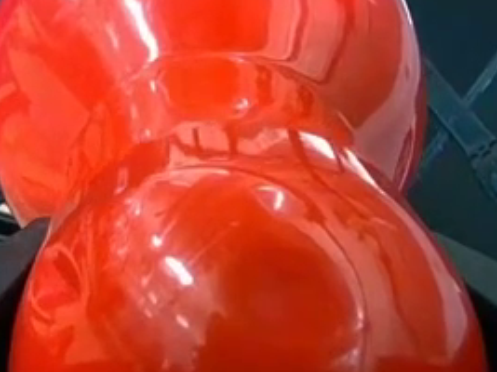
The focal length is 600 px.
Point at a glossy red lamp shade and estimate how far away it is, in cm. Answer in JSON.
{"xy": [246, 333], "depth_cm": 5.9}
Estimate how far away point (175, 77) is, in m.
0.092
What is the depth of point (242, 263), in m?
0.061
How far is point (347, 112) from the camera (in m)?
0.099
